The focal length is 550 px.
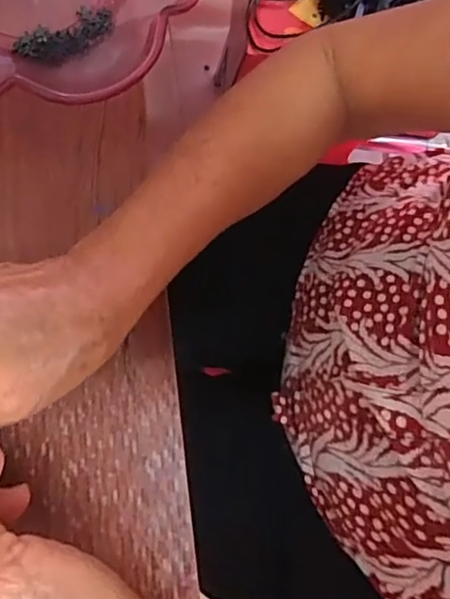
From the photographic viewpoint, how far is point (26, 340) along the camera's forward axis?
217 mm

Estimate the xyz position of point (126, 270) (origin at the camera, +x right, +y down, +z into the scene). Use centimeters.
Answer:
(-4.5, -1.5, 24.6)

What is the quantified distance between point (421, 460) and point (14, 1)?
0.374 meters

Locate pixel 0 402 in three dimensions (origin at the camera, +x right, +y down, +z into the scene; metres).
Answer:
(-0.088, 0.037, 0.220)

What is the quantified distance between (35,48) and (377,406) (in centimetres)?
30.0

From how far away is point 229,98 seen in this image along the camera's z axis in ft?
1.000

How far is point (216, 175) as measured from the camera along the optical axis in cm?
27.7

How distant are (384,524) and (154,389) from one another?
0.499ft

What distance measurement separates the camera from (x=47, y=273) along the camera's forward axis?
23.6cm

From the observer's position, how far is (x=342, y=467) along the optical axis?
398 millimetres

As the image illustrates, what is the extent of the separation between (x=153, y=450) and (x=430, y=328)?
16.5 centimetres

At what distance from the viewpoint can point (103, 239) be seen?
0.254m

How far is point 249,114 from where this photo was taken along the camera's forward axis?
29.4 cm

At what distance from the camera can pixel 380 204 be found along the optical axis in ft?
1.391

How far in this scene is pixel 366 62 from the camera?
29.2 cm

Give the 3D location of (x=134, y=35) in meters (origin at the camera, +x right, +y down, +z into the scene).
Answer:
(-0.060, -0.176, 0.336)
